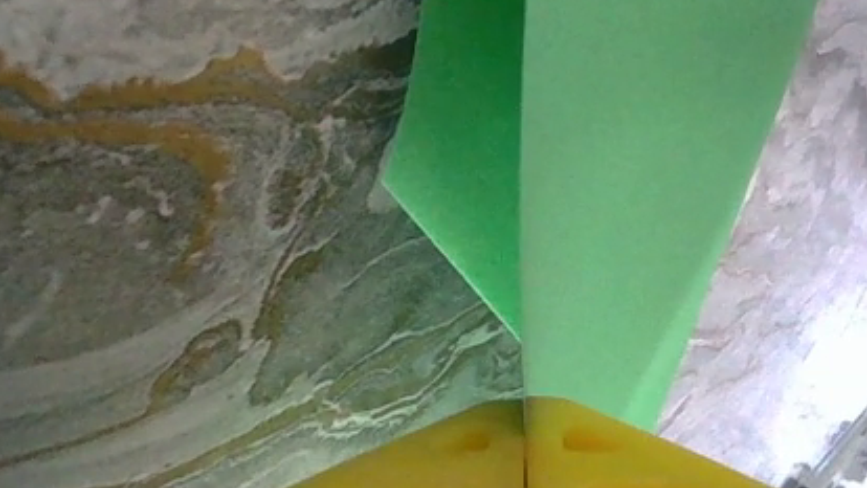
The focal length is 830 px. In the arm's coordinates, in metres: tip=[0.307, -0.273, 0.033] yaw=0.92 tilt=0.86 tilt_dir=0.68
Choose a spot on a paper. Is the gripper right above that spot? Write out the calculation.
Paper: pixel (708, 11)
Spot straight below the gripper: (406, 356)
Error right in the image ≈ 0.057 m
Error up in the image ≈ 0.027 m
Image right, in the arm's axes = (cos(yaw), sin(yaw)) = (cos(0.92), sin(0.92)) = (0.606, 0.796)
Image up, in the arm's axes = (-sin(yaw), cos(yaw)) = (-0.796, 0.606)
Move = error right × image right + error up × image up = 0.057 × (0.606, 0.796) + 0.027 × (-0.796, 0.606) = (0.013, 0.062) m
Target = tip + move = (0.307, -0.273) + (0.013, 0.062) = (0.320, -0.211) m
Length of the move = √(0.013² + 0.062²) = 0.063 m
Lined up (within 0.02 m)? 0.063 ≥ 0.02, so no
